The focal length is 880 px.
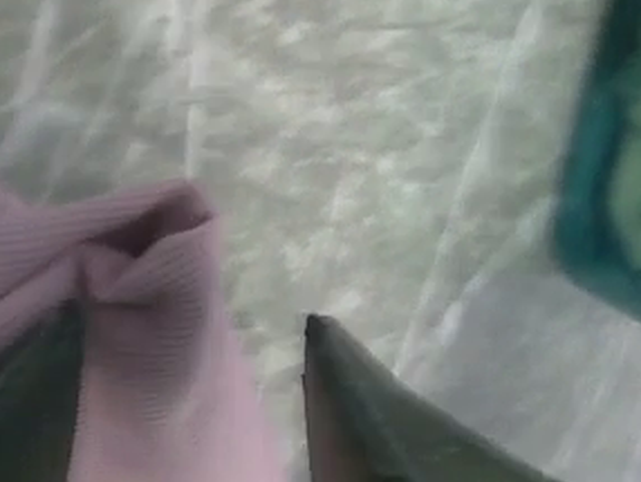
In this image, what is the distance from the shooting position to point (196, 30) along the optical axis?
21.3cm

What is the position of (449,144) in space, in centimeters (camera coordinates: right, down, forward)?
(4.6, -3.5, 32.2)

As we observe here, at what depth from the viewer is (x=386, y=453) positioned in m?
0.089

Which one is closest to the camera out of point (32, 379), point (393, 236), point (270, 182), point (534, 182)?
point (32, 379)

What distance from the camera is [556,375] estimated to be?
0.475 metres

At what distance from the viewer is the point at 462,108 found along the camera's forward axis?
322 millimetres

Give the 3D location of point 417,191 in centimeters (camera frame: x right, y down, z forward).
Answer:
(3.4, -1.7, 31.5)

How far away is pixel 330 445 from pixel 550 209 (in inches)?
12.19

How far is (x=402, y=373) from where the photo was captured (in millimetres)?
348

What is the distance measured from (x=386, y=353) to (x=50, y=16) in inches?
7.65

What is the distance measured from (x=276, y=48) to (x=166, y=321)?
0.108 m

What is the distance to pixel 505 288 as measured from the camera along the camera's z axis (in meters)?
0.395

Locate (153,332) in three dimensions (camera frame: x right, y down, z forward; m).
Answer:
(-0.030, 0.016, 0.155)

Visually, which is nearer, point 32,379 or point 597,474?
point 32,379

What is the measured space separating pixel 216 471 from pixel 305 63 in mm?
119

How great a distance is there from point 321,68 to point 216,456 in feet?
0.397

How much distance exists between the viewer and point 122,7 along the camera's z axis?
195 millimetres

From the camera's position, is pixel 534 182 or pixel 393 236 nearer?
pixel 393 236

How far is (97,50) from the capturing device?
7.58 inches

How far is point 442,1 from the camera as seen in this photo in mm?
291

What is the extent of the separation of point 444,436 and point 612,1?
1.104ft

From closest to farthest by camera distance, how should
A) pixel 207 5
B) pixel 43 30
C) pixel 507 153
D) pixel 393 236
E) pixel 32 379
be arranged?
pixel 32 379, pixel 43 30, pixel 207 5, pixel 393 236, pixel 507 153

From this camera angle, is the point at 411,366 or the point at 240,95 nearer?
the point at 240,95
